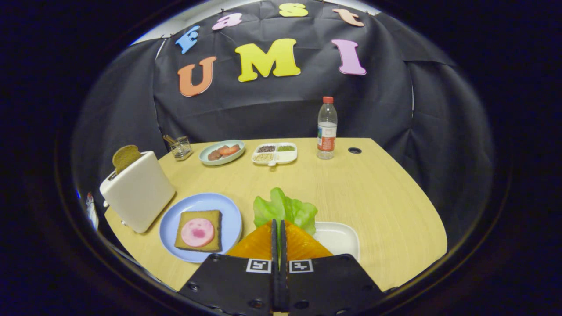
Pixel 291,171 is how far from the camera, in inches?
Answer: 17 inches.
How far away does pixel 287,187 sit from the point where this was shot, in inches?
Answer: 15 inches.
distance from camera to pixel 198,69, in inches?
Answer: 23 inches.
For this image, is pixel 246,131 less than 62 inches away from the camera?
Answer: Yes.
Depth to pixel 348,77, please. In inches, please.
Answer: 23 inches.
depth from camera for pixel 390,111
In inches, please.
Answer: 24 inches.
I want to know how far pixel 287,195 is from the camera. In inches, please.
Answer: 13 inches.
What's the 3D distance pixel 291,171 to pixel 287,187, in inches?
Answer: 3 inches.
